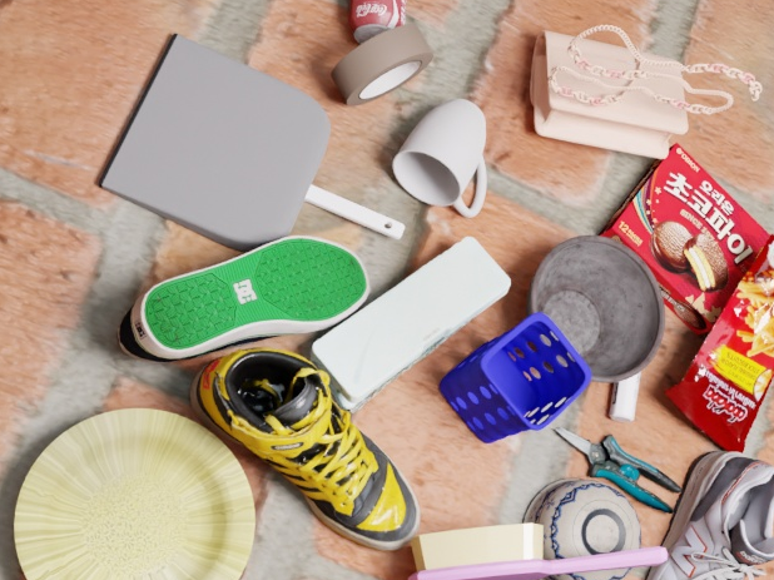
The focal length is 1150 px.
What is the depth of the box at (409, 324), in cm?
106.3
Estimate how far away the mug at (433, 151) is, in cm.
111.1
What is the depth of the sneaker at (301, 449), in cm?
97.2
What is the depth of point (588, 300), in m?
1.096
